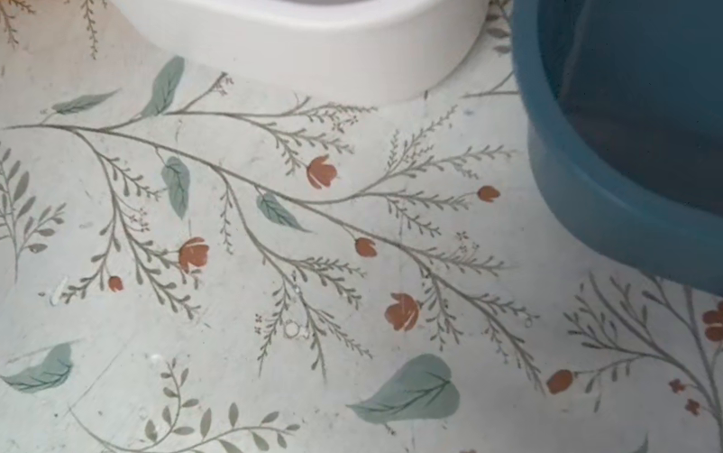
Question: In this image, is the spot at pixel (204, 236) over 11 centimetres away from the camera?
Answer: yes

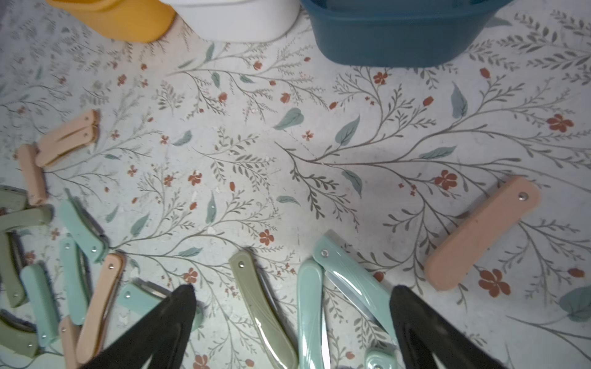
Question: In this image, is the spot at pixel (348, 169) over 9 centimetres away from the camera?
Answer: yes

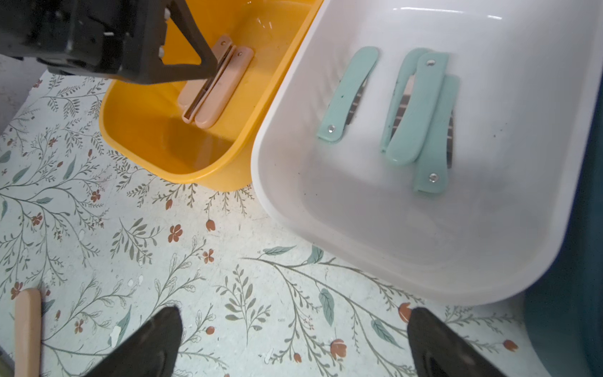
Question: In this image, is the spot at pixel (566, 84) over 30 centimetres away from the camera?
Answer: no

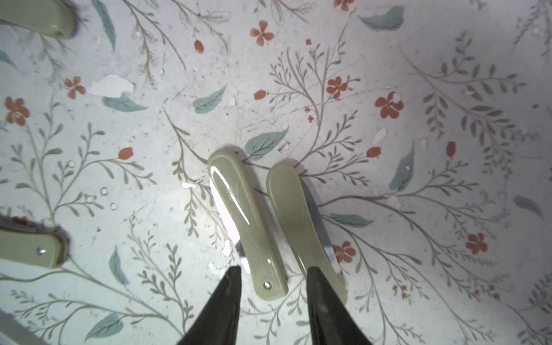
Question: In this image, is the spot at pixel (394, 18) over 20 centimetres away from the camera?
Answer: no

